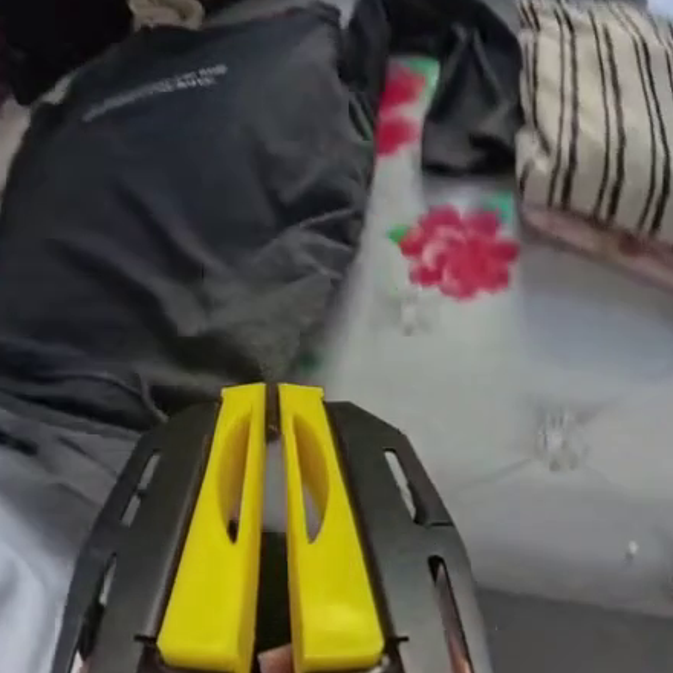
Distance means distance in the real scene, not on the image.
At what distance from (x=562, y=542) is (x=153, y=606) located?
0.23 m

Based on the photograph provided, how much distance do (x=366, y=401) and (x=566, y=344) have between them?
0.424ft

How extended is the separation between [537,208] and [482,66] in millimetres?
182

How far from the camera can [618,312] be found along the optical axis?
24.6cm

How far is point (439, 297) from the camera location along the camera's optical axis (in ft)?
0.93

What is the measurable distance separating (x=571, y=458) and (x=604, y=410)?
3.5 cm

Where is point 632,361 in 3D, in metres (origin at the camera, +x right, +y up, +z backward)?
(0.180, -0.009, -0.232)

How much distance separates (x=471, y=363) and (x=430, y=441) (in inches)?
2.12

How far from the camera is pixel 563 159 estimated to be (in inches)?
9.28

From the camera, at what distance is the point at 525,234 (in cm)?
28.6

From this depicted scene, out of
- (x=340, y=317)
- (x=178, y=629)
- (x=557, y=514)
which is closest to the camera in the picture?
(x=178, y=629)

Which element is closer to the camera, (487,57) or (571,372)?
(571,372)

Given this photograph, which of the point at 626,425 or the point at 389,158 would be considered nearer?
the point at 626,425

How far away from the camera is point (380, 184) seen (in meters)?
0.34

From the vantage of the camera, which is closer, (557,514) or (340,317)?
(557,514)

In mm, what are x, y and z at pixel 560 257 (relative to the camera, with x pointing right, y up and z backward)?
(151, 55, -272)

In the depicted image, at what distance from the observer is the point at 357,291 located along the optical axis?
303mm

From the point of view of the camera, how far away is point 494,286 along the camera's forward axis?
0.28 meters

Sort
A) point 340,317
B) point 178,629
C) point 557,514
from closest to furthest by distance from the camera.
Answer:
point 178,629 < point 557,514 < point 340,317

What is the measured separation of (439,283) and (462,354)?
2.05 inches

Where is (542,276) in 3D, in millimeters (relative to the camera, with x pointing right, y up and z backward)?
(135, 42, -271)

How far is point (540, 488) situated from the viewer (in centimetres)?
22.0

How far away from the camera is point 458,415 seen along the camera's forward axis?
24.9 centimetres
